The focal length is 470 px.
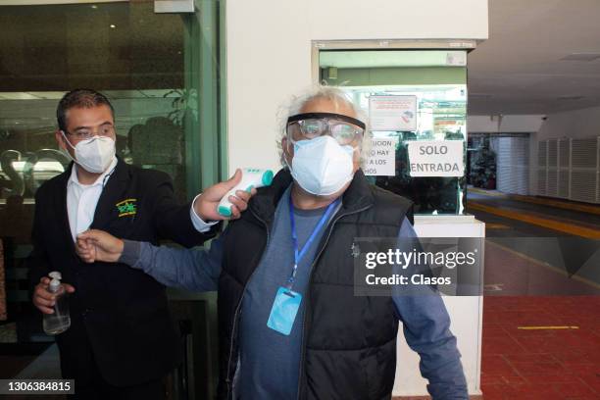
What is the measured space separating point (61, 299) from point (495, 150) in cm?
2762

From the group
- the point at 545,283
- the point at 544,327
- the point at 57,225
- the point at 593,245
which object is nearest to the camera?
the point at 57,225

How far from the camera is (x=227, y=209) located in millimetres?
1602

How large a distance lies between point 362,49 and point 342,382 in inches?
93.0

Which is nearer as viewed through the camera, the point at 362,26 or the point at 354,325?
the point at 354,325

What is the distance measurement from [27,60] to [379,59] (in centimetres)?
222

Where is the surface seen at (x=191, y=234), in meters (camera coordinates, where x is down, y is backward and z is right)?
(0.14, -1.85, -0.43)

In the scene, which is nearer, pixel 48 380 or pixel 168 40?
pixel 48 380

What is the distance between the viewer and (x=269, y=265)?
1.54 metres

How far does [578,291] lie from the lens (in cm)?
661

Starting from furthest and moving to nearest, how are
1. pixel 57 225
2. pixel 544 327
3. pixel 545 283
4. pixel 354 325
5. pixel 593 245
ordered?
pixel 593 245 > pixel 545 283 > pixel 544 327 > pixel 57 225 > pixel 354 325

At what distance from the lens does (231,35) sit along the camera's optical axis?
120 inches

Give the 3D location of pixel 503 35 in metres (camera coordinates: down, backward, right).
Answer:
(-2.42, -6.86, 3.00)

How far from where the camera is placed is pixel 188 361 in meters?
2.78

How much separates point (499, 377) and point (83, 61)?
3.95 meters

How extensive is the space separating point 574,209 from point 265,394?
1693 centimetres

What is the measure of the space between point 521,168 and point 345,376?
2194cm

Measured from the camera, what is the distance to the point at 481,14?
3.08m

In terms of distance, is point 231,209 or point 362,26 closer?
point 231,209

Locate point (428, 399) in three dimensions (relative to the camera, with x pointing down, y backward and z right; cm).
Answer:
(148, -346, 96)

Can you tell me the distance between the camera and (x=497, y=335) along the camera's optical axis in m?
4.88

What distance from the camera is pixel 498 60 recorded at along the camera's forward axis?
28.3 feet

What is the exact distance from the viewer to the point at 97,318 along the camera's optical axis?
1.91 m
